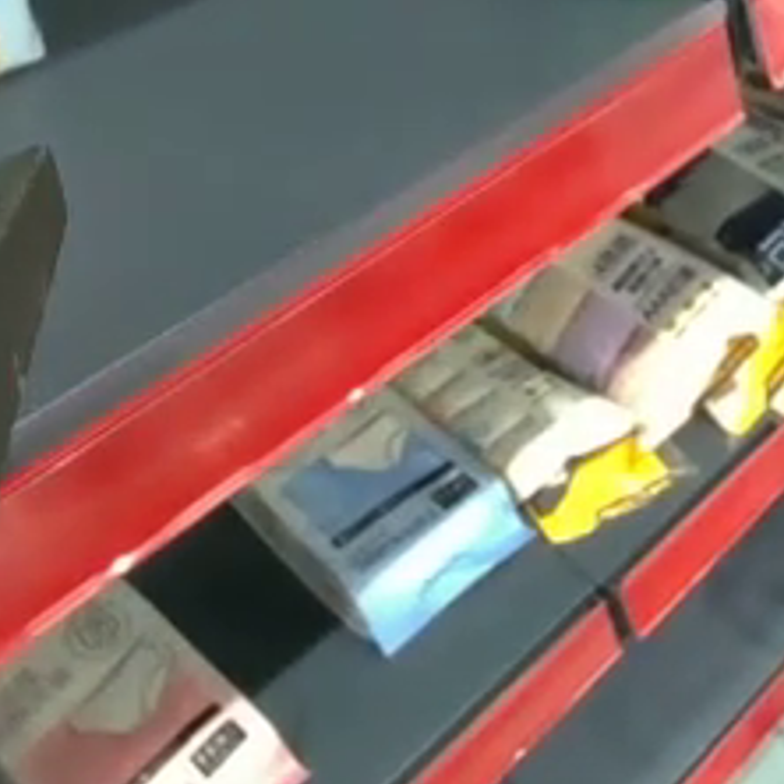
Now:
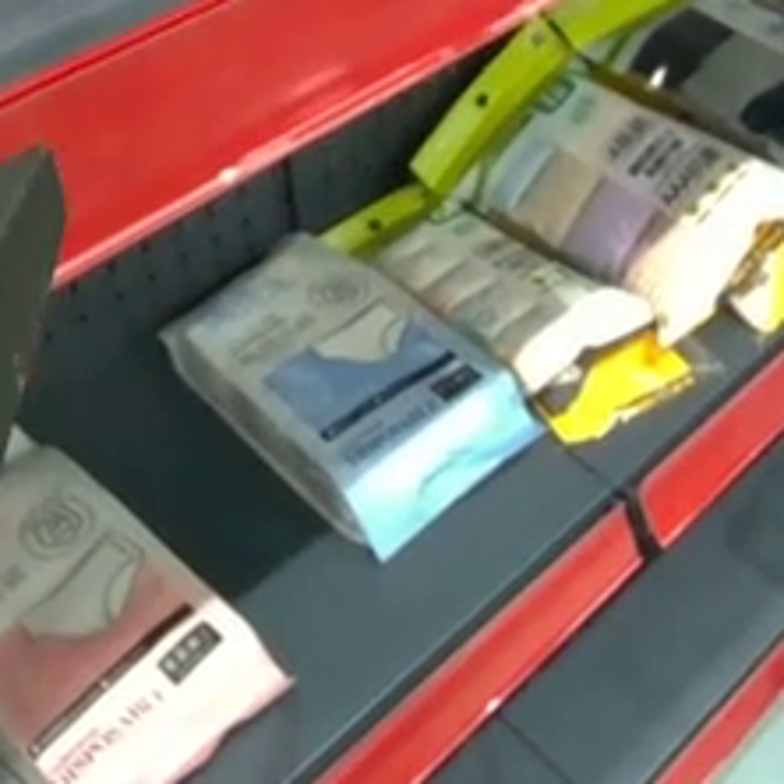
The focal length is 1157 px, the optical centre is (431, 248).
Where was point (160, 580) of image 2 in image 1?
[191, 681]
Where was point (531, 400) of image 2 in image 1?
[522, 505]
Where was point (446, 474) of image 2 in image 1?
[446, 577]
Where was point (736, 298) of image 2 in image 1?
[710, 403]
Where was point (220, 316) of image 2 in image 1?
hidden
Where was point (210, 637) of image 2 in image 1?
[235, 734]
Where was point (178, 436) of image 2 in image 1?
[203, 534]
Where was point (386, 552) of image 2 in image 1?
[391, 648]
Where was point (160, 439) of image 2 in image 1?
[187, 537]
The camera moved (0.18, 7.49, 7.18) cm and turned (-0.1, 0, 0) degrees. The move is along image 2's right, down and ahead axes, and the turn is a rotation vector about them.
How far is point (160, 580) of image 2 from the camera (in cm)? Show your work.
In image 1: (191, 681)
Lens distortion: small
Without the rotation = (191, 681) rotated by (0.1, 0, 0) degrees = (191, 679)
Parallax in y = 679 - 580 = 99 px
Pixels from centre = 679 - 248 = 431 px
Depth = (focal length × move down - pixels from centre × move ahead) / parallax = (1157 × 7.49 - 431 × 7.18) / 99 = (8665.93 - 3094.58) / 99 = 5571.35 / 99 = 56.3 cm
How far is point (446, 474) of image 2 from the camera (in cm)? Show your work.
In image 1: (446, 577)
Lens distortion: small
Without the rotation = (446, 577) rotated by (0.1, 0, 0) degrees = (446, 575)
Parallax in y = 575 - 474 = 101 px
Pixels from centre = 575 - 248 = 327 px
Depth = (focal length × move down - pixels from centre × move ahead) / parallax = (1157 × 7.49 - 327 × 7.18) / 101 = (8665.93 - 2347.86) / 101 = 6318.07 / 101 = 62.6 cm
